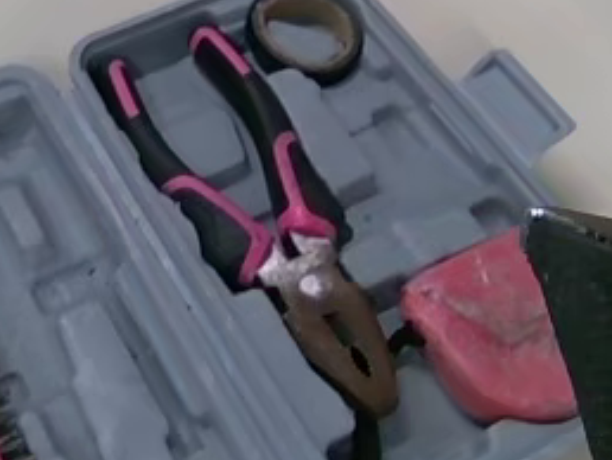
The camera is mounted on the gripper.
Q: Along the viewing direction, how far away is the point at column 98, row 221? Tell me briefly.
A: Close to 300 mm.
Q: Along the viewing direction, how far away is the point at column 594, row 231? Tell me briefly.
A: Close to 96 mm.
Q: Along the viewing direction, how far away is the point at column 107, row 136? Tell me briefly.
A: Close to 313 mm.
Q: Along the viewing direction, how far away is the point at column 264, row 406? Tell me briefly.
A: Close to 274 mm.
